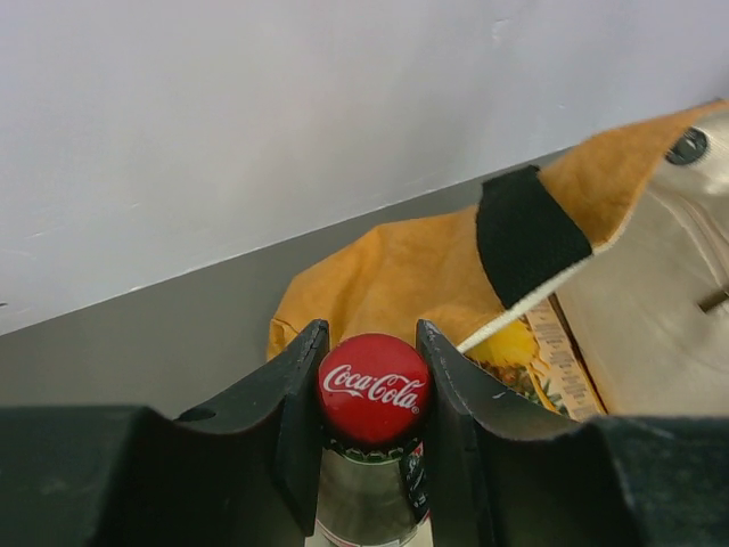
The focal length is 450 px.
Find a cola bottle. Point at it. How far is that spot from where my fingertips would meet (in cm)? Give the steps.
Where the fingertips would meet: at (373, 331), depth ≈ 14.9 cm
Cola bottle: at (373, 376), depth ≈ 9.6 cm
Forward = object depth - fingertip depth = 9.6 - 14.9 = -5.3 cm
Right of the fingertips ≈ 0.0 cm
Down from the fingertips ≈ 0.3 cm
Distance = √(forward² + right² + down²) = √((-5.3)² + 0.0² + 0.3²) = 5.3 cm
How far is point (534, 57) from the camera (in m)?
0.382
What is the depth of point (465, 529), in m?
0.072
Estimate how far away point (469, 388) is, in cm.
8.8
